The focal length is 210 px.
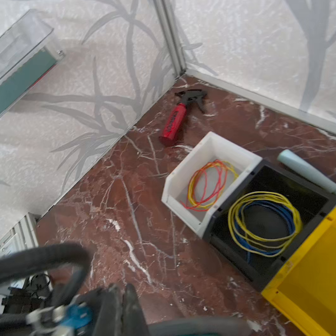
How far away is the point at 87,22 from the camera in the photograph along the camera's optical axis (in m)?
0.521

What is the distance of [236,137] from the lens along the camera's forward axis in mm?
588

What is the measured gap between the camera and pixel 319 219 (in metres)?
0.390

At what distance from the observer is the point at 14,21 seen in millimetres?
411

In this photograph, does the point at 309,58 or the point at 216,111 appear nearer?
the point at 309,58

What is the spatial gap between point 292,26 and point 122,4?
39.3 cm

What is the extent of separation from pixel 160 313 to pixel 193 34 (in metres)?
0.677

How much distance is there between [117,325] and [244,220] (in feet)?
1.496

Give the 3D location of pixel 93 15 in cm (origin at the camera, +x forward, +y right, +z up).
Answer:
(52.4, -19.4, 36.7)

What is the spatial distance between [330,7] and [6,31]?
603 millimetres

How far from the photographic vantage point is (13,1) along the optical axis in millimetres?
398

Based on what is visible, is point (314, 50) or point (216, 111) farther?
point (216, 111)

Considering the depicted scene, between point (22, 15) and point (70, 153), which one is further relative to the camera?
point (70, 153)

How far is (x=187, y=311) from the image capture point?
43.7cm

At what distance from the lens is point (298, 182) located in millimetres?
425

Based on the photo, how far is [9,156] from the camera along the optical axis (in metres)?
0.541

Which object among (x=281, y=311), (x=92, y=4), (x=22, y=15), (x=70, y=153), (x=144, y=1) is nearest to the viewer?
(x=281, y=311)

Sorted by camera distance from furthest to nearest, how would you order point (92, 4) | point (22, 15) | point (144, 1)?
point (144, 1) → point (92, 4) → point (22, 15)

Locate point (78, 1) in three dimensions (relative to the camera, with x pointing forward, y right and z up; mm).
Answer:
(486, -217, 377)

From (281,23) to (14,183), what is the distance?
0.769m

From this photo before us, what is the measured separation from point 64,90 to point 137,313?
2.040ft

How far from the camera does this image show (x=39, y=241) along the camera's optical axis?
0.605 meters

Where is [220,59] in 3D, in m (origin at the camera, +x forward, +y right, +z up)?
(0.656, 0.137, 0.286)
